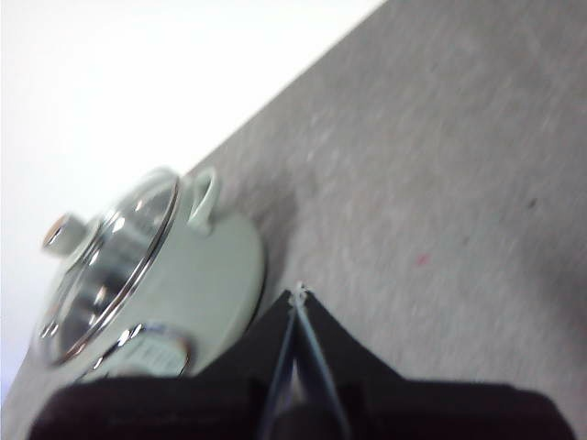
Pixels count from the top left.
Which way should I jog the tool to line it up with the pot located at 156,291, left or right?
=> left
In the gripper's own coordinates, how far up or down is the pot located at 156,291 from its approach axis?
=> down: 4.5 inches
